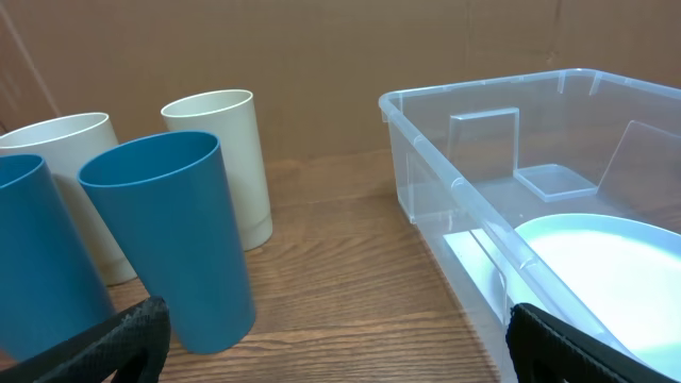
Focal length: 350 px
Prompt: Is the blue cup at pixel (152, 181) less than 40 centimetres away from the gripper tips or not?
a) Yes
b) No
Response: a)

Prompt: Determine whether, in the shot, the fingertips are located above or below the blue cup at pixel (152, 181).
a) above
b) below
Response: b)

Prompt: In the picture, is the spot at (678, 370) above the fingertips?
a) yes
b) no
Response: b)

